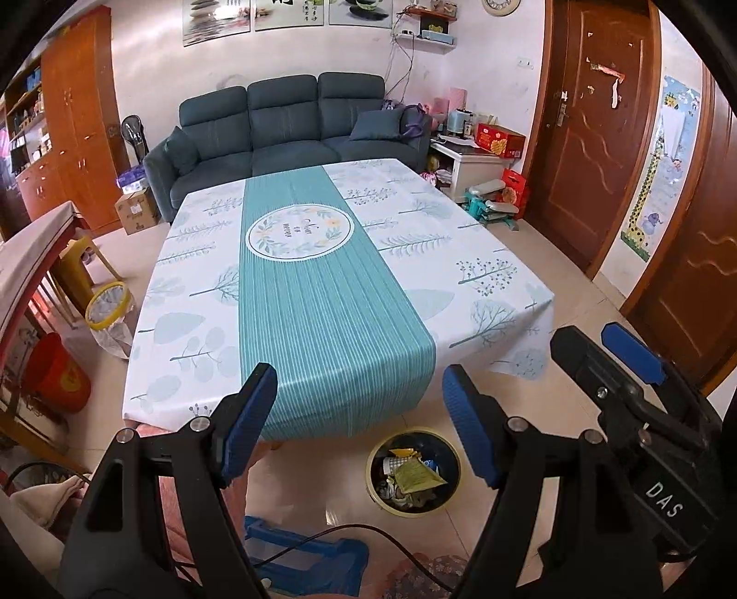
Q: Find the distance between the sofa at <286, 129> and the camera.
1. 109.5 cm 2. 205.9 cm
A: 2. 205.9 cm
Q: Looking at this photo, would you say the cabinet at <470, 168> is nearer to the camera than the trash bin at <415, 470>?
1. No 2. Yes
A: 1. No
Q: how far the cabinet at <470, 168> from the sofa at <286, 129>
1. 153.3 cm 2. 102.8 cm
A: 1. 153.3 cm
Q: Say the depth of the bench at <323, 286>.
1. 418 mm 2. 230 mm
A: 1. 418 mm
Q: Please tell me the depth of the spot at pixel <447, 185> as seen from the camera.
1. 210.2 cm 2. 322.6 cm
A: 1. 210.2 cm
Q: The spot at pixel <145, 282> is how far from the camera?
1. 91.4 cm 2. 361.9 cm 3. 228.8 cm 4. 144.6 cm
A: 4. 144.6 cm
